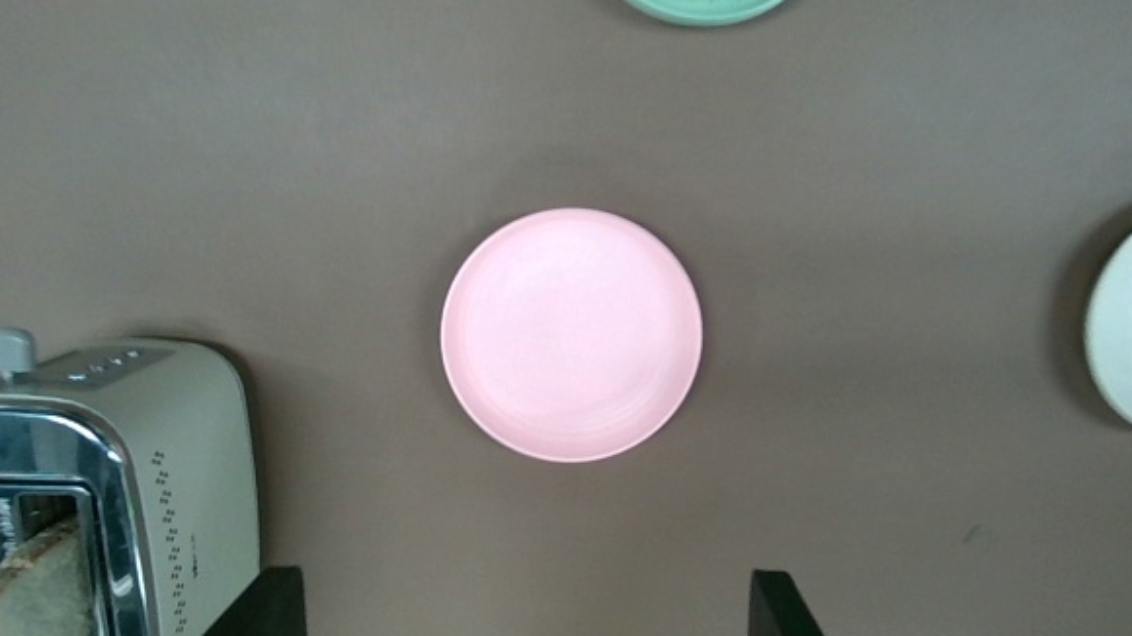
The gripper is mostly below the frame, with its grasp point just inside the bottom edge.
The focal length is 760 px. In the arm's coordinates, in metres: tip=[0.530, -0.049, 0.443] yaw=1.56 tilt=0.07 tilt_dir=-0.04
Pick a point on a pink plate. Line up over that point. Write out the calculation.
Pink plate: pixel (572, 334)
Where the gripper would land: (562, 320)
Error right in the image ≈ 0.008 m
Error up in the image ≈ -0.012 m
Image right, in the arm's axes = (cos(yaw), sin(yaw)) = (cos(1.56), sin(1.56)) = (0.011, 1.000)
Image up, in the arm's axes = (-sin(yaw), cos(yaw)) = (-1.000, 0.011)
Move = error right × image right + error up × image up = 0.008 × (0.011, 1.000) + (-0.012) × (-1.000, 0.011) = (0.012, 0.008) m
Goal = tip + move = (0.530, -0.049) + (0.012, 0.008) = (0.542, -0.041) m
Length of the move = √(0.012² + 0.008²) = 0.014 m
Already lined up (within 0.02 m)? 0.014 < 0.02, so yes
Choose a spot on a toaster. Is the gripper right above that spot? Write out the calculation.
Toaster: pixel (121, 477)
Where the gripper would land: (562, 320)
Error right in the image ≈ -0.266 m
Error up in the image ≈ -0.068 m
Image right, in the arm's axes = (cos(yaw), sin(yaw)) = (cos(1.56), sin(1.56)) = (0.011, 1.000)
Image up, in the arm's axes = (-sin(yaw), cos(yaw)) = (-1.000, 0.011)
Move = error right × image right + error up × image up = -0.266 × (0.011, 1.000) + (-0.068) × (-1.000, 0.011) = (0.065, -0.267) m
Goal = tip + move = (0.530, -0.049) + (0.065, -0.267) = (0.595, -0.316) m
Length of the move = √(0.065² + (-0.267)²) = 0.275 m
Lined up (within 0.02 m)? 0.275 ≥ 0.02, so no
